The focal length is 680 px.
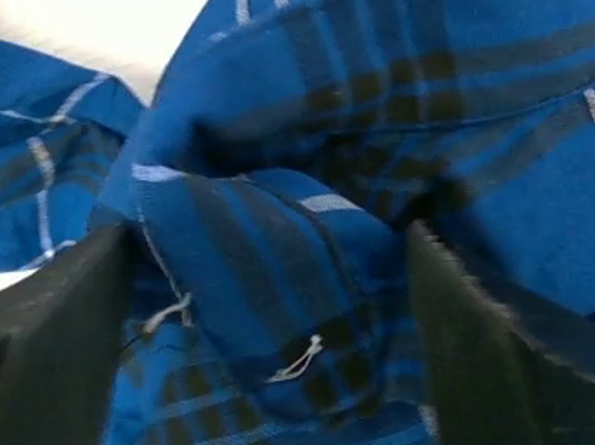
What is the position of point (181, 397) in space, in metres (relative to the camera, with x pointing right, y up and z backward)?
(-0.028, -0.041, -0.164)

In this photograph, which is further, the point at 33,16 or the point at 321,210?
the point at 33,16

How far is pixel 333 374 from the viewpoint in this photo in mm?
146

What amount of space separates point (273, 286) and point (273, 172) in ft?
0.085

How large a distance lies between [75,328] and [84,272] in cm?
1.0

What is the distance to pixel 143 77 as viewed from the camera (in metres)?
0.264

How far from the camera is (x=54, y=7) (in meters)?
0.264

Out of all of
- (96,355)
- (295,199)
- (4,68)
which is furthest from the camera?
(4,68)

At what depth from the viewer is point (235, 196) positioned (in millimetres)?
134

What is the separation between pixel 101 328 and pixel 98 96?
104mm

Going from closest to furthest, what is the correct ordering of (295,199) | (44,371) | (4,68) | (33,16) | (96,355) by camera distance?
(44,371), (96,355), (295,199), (4,68), (33,16)

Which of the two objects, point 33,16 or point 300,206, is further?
point 33,16

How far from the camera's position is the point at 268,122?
142mm

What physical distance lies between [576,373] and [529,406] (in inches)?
0.44

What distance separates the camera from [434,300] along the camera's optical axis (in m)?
0.130

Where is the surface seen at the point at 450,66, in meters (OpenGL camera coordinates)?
(0.034, 0.035, -0.150)

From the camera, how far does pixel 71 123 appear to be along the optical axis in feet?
0.685

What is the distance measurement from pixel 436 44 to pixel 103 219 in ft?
0.270

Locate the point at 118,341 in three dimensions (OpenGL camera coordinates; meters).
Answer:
(-0.037, -0.025, -0.141)

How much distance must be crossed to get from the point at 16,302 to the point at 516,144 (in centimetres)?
11.1

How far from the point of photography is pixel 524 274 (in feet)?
0.503

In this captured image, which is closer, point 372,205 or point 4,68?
point 372,205

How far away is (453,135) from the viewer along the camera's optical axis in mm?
156
